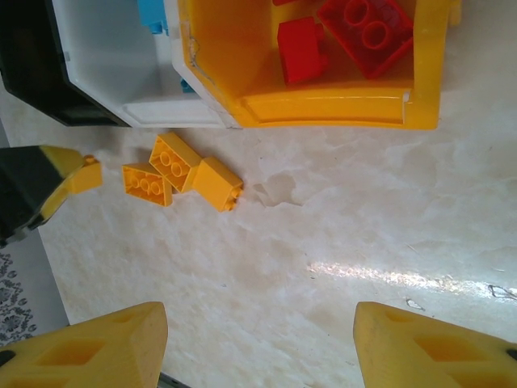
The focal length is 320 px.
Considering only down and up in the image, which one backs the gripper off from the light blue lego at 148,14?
down

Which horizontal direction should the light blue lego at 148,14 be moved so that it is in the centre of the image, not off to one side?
right

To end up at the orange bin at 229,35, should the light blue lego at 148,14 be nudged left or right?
right

